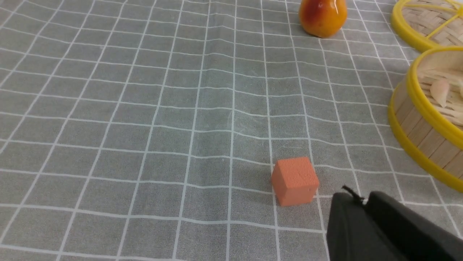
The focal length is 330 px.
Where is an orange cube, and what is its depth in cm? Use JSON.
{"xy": [294, 179], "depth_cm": 32.4}
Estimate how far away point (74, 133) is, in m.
0.377
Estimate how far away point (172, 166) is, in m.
0.359
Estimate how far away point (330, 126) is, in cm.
42.5
